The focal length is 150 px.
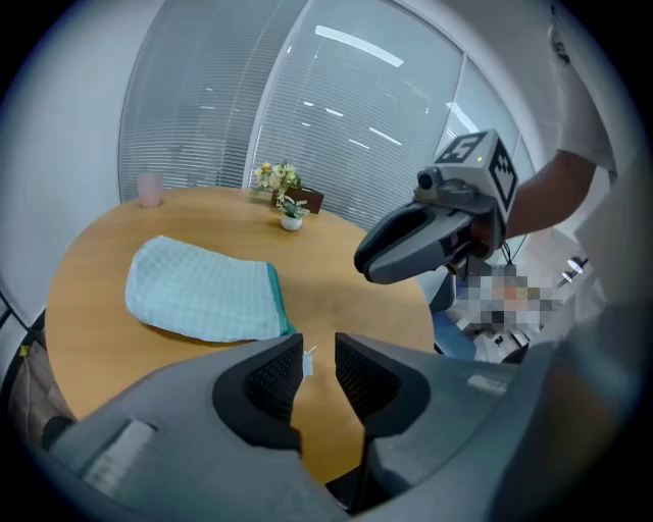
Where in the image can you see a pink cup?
[150, 188]

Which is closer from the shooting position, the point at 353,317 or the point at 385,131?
the point at 353,317

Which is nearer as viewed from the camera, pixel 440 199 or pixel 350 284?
pixel 440 199

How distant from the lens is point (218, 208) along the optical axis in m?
0.435

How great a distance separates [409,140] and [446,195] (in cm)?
106.6

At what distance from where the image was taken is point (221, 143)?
2.136 ft

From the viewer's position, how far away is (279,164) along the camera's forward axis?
0.492 metres

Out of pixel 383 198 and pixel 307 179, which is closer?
pixel 307 179

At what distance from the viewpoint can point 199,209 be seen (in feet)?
1.270

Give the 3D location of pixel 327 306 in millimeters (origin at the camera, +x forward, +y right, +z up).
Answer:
(245, 4, -79)

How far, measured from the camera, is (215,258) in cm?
20.2

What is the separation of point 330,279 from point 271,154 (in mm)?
826

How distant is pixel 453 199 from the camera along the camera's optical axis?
112 mm

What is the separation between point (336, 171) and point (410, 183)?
549mm

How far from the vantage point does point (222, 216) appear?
0.394 meters

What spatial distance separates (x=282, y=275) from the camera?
0.884ft

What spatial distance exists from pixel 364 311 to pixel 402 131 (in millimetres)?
1106

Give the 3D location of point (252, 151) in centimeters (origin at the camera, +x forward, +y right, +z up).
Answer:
(70.7, -39.8, 59.2)
